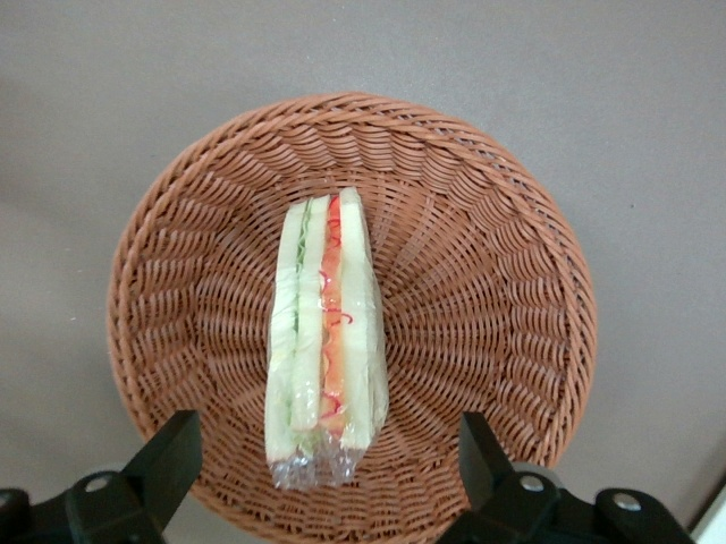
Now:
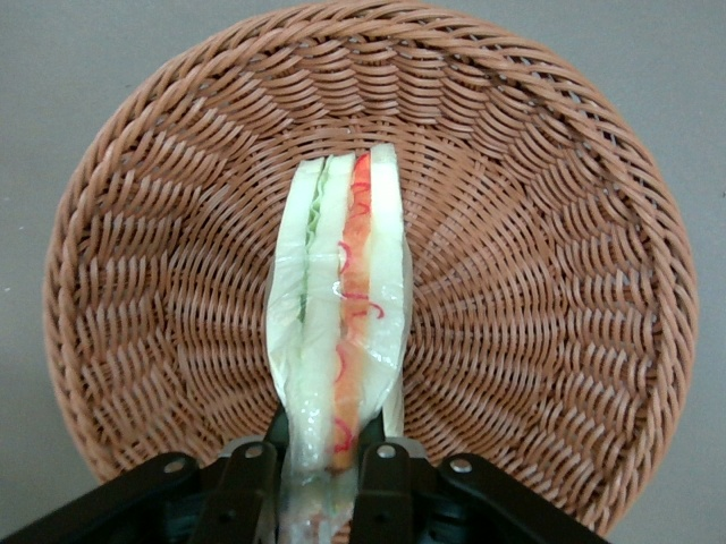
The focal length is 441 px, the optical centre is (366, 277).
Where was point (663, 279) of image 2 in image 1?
[565, 286]
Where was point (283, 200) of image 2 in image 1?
[278, 238]
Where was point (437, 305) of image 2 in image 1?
[404, 311]
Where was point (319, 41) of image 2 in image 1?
[294, 127]
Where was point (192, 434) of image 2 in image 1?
[224, 422]
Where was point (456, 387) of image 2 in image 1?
[426, 373]
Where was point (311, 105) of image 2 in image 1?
[294, 165]
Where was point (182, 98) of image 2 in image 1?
[196, 175]
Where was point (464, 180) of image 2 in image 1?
[418, 213]
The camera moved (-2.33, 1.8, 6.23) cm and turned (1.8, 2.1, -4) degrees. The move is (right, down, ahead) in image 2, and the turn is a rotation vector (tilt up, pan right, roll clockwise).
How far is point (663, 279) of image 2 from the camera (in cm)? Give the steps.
Match in image 1: (565, 286)
Lens distortion: small
With the camera's turn undone = (565, 286) rotated by (-1.8, -2.1, 4) degrees = (545, 313)
Disparity in x = 545 − 663 = -118 px
Pixels from centre = 545 − 366 = 179 px
Depth = (focal length × move right − pixels from centre × move ahead) / disparity = (441 × (-2.33) − 179 × 6.23) / (-118) = (-1027.53 − 1115.17) / (-118) = -2142.7 / (-118) = 18.2 cm
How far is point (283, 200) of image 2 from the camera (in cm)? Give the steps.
Match in image 1: (278, 238)
Lens distortion: small
With the camera's turn undone = (278, 238) rotated by (-1.8, -2.1, 4) degrees = (264, 245)
Disparity in y = 245 − 200 = 45 px
Pixels from centre = 245 − 277 = -32 px
Depth = (focal length × move down − pixels from centre × move ahead) / disparity = (441 × 1.8 − (-32) × 6.23) / 45 = (793.8 − (-199.36)) / 45 = 993.16 / 45 = 22.1 cm
